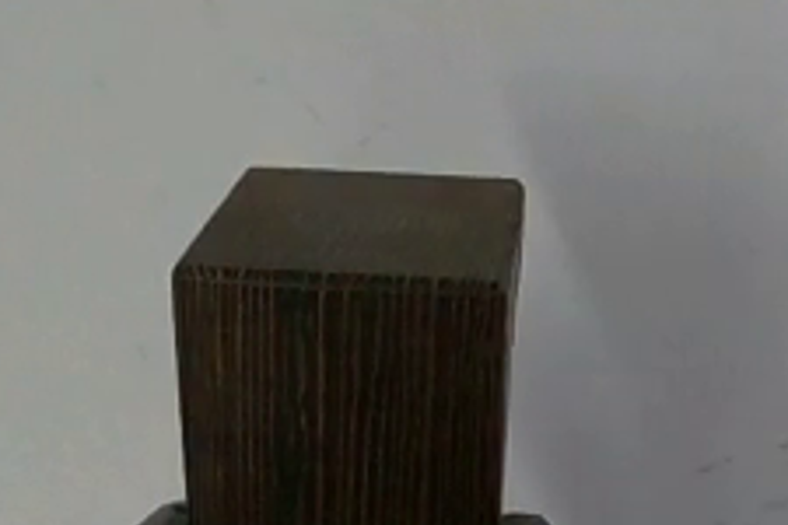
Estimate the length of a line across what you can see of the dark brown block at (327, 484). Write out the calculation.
True span: about 2.9 cm
Endpoints: (188, 476), (502, 496)
Span in pixels = sqrt((502 - 188)^2 + (496 - 476)^2) = 315 px
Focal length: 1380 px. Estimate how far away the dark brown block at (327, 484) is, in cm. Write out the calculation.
Depth = focal length * true span / span in pixels = 1380 * 2.9 / 315 = 12.7 cm
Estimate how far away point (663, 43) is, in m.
0.194
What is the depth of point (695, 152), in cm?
20.1
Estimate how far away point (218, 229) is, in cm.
12.7
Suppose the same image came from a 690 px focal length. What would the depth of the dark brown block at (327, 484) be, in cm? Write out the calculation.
Depth = focal length * true span / span in pixels = 690 * 2.9 / 315 = 6.4 cm
